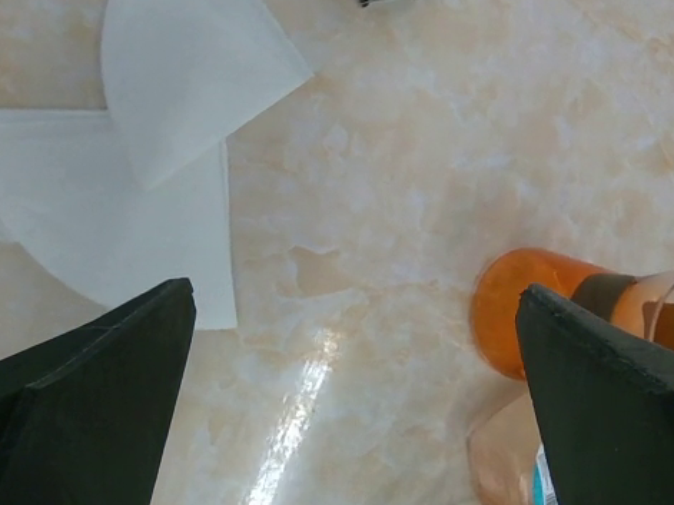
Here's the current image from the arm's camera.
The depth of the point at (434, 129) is 36 cm.
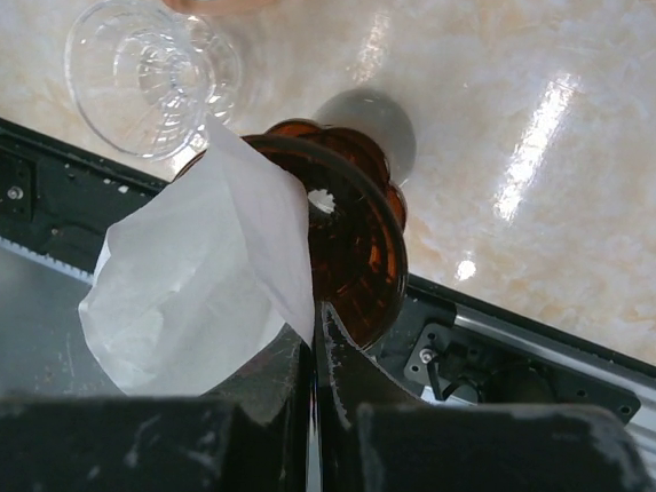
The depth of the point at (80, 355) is 54 cm.
